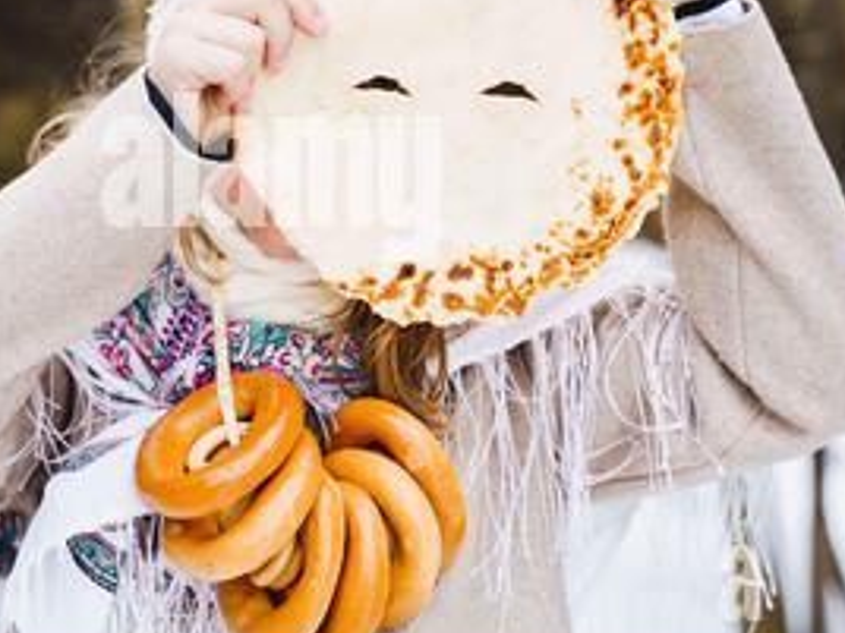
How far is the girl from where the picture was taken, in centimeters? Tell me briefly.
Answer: The camera is 122 centimetres from the girl.
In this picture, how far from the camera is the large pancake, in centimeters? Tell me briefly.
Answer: The depth is 112 centimetres.
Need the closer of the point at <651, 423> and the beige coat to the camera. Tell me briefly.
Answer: Looks like the beige coat.
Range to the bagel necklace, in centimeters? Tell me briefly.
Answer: That's 114 centimetres.
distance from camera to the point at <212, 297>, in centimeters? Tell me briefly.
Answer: Somewhere near 123 centimetres.
